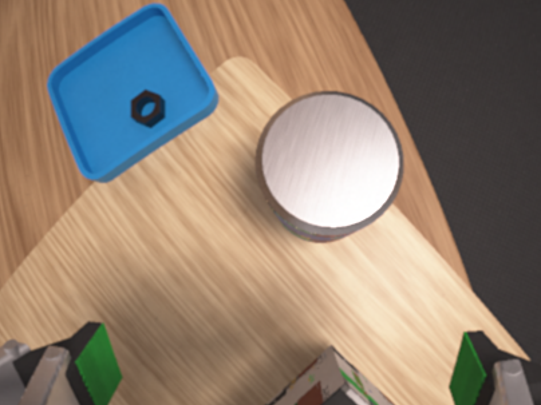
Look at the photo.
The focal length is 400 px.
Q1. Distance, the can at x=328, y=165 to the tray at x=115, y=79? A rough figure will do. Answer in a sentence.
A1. Measured point to point, the can at x=328, y=165 and the tray at x=115, y=79 are 230 mm apart.

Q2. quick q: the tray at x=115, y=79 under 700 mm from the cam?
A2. yes

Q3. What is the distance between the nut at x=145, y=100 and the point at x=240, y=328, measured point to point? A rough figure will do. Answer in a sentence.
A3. The Euclidean distance from the nut at x=145, y=100 to the point at x=240, y=328 measures 194 mm.

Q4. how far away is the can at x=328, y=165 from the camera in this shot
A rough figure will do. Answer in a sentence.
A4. The z-distance from the camera to the can at x=328, y=165 is 189 mm.

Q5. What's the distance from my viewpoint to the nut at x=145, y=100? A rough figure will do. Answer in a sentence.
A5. The camera sees the nut at x=145, y=100 at a depth of 310 mm.

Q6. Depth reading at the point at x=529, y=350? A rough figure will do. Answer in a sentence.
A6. The point at x=529, y=350 is at a depth of 1079 mm.

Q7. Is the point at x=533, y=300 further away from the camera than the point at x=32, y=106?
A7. yes

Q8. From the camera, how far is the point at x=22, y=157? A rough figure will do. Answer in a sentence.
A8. The z-distance from the camera to the point at x=22, y=157 is 326 mm.

